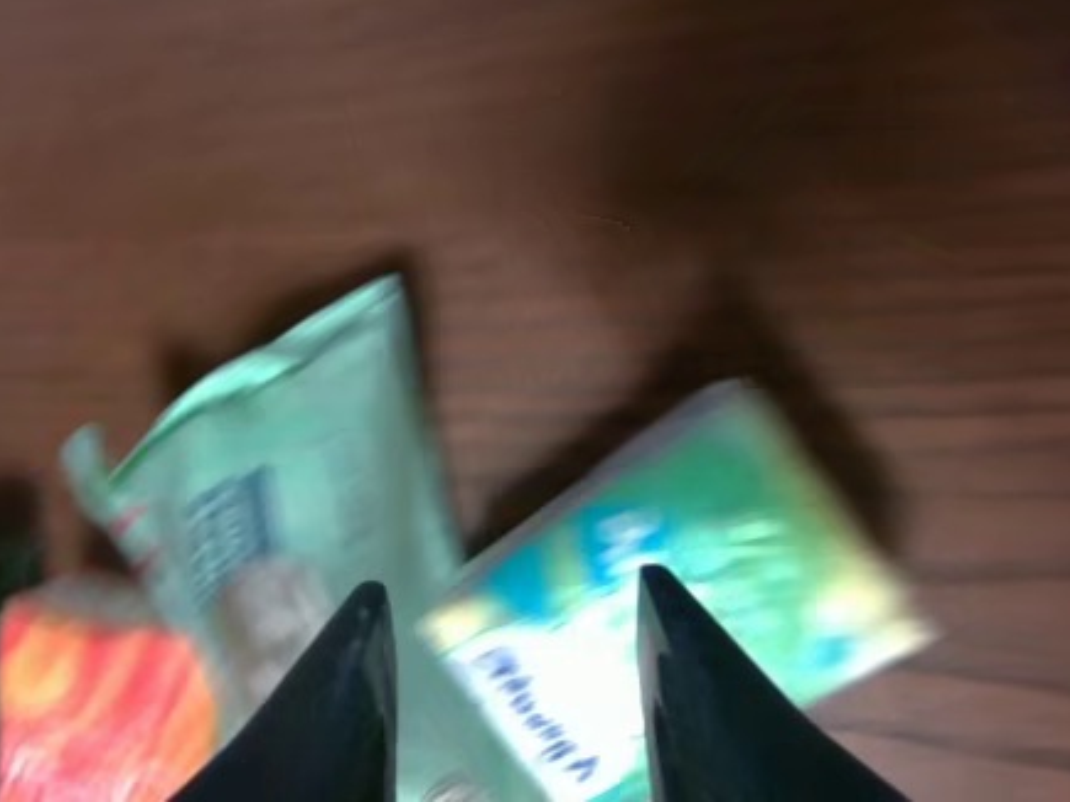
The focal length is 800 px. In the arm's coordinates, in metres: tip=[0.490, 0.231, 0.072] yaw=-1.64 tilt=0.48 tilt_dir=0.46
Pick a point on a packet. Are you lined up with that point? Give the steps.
Packet: pixel (269, 505)
Going straight down, the gripper lands at: (560, 551)
Gap right in the picture ≈ -0.053 m
Gap up in the picture ≈ 0.006 m
Picture right, in the arm's axes = (cos(yaw), sin(yaw)) = (cos(-1.64), sin(-1.64)) = (-0.069, -0.998)
Picture up, in the arm's axes = (-sin(yaw), cos(yaw)) = (0.998, -0.069)
Move = gap right × picture right + gap up × picture up = -0.053 × (-0.069, -0.998) + 0.006 × (0.998, -0.069) = (0.010, 0.052) m
Goal = tip + move = (0.490, 0.231) + (0.010, 0.052) = (0.500, 0.283) m
Distance to move = √(0.010² + 0.052²) = 0.053 m
Lined up (within 0.02 m)? 0.053 ≥ 0.02, so no
